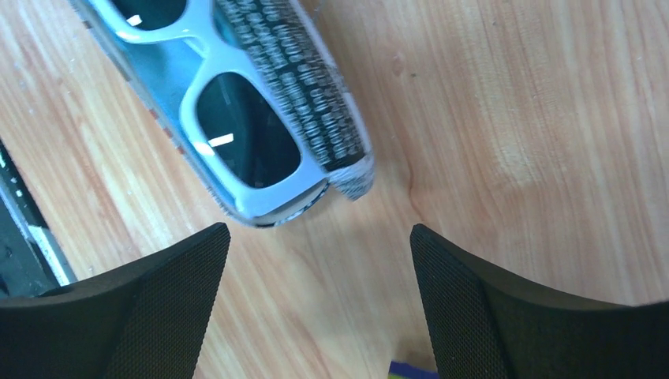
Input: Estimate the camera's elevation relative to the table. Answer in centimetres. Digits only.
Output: 15.6
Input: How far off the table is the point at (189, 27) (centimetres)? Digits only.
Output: 3.8
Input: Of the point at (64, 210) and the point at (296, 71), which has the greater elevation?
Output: point at (296, 71)
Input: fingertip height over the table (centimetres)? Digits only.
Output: 2.6
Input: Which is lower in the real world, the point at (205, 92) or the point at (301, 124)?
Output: point at (205, 92)
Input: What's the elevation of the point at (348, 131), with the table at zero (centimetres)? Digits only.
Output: 6.3
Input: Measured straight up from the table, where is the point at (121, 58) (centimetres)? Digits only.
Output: 3.8
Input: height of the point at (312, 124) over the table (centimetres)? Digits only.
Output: 7.0
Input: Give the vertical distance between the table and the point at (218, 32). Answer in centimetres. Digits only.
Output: 3.4
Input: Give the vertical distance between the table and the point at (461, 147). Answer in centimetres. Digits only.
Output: 0.0
